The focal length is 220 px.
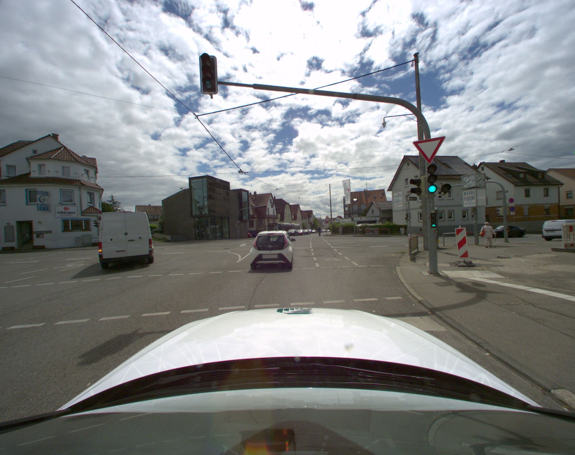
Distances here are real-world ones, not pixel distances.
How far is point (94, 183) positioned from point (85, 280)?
3183 centimetres

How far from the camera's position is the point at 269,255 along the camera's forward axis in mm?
7796

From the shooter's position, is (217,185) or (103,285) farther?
(217,185)

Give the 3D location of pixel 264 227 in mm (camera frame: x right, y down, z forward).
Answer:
(-6727, 224, 52555)

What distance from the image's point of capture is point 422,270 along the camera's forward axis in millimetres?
6980

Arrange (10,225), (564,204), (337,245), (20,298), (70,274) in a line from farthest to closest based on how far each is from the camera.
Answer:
(564,204), (10,225), (337,245), (70,274), (20,298)

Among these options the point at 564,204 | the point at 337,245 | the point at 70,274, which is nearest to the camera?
the point at 70,274

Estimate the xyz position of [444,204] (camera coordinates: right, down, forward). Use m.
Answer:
(22.36, -3.08, 31.57)

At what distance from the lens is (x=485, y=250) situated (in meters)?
11.6

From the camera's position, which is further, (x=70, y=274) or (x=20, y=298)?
(x=70, y=274)

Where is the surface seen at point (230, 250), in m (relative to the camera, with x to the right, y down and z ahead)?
(-4.48, 1.76, 15.75)

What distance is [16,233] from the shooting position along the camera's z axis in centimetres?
2417

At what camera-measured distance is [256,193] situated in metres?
56.6

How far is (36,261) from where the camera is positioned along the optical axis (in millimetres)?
13767

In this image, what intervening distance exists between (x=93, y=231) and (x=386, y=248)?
33.5 meters

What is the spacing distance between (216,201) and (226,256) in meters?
23.5

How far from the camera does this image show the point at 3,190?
79.0ft

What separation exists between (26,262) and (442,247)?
88.8 feet

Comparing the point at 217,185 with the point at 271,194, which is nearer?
the point at 217,185

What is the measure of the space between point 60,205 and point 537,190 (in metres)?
66.6

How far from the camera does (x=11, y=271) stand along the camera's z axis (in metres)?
10.6

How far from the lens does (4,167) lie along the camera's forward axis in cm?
2420

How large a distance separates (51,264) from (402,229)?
35839 millimetres
